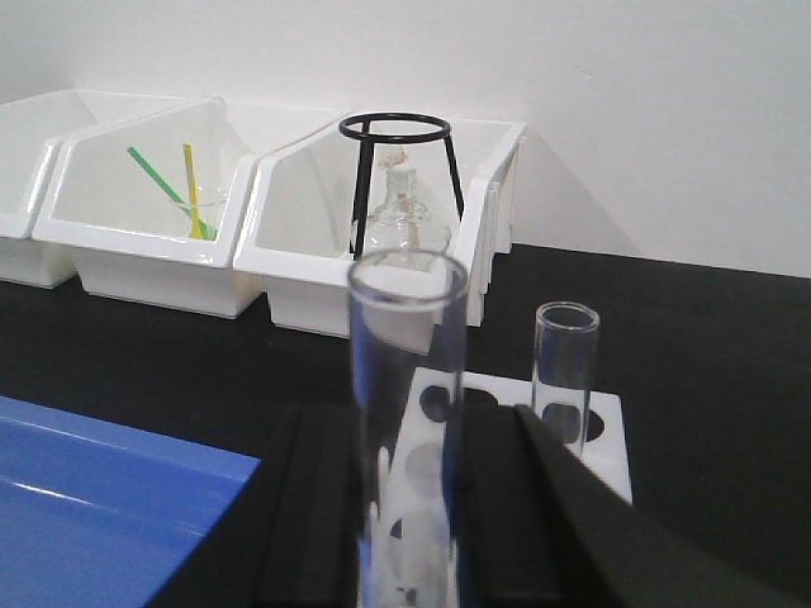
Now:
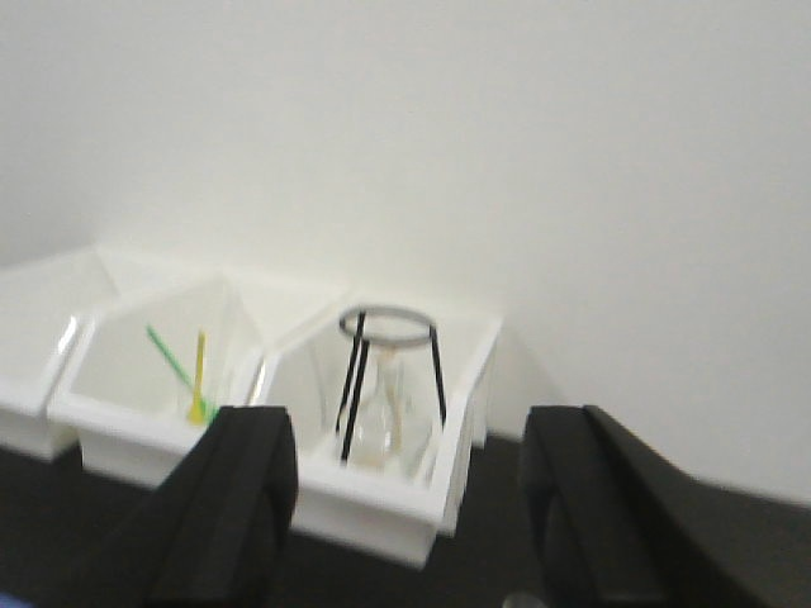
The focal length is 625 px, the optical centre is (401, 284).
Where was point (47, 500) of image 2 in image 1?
[48, 327]
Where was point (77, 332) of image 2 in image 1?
[53, 155]
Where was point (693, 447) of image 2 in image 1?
[737, 243]
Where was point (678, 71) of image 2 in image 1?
out of view
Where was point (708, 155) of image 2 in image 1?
out of view
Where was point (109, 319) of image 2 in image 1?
[86, 136]
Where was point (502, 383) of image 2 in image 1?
[525, 192]
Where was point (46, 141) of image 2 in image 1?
out of view
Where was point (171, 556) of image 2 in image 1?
on the gripper
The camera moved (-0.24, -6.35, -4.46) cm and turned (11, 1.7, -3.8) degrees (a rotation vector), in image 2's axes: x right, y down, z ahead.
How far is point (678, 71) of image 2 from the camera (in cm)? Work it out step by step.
Match in image 1: out of view, so can't triangulate
Estimated depth ≈ 51.4 cm
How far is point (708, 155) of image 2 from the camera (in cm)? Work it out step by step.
Match in image 1: out of view, so can't triangulate
Estimated depth ≈ 52.3 cm
